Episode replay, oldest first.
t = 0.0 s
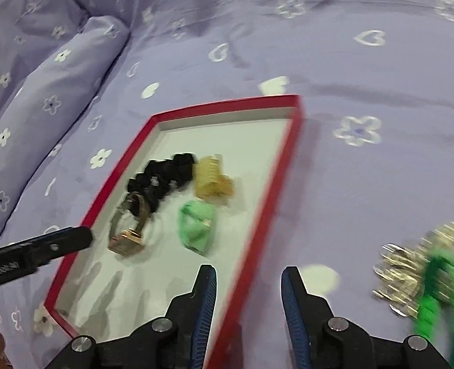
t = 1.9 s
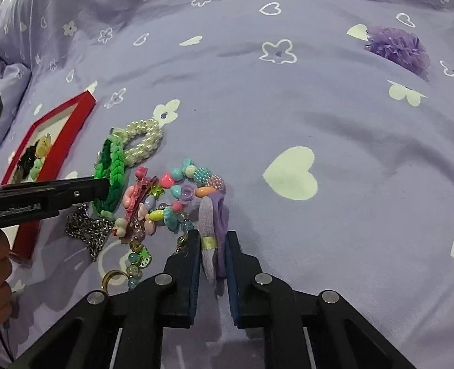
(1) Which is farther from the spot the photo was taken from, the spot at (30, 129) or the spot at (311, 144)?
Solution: The spot at (30, 129)
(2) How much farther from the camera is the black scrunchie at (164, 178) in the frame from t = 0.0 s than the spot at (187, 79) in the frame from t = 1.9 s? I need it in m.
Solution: 0.044 meters
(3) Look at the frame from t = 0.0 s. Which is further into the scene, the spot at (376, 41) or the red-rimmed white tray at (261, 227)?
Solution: The spot at (376, 41)
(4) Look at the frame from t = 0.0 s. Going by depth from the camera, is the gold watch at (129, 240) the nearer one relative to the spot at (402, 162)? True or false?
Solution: False
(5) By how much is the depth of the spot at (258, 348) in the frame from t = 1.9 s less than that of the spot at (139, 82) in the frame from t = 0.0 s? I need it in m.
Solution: 0.416 meters
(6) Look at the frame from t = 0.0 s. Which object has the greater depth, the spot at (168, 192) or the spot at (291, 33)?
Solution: The spot at (291, 33)
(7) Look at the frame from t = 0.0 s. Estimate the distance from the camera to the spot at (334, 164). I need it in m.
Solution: Roughly 0.219 meters
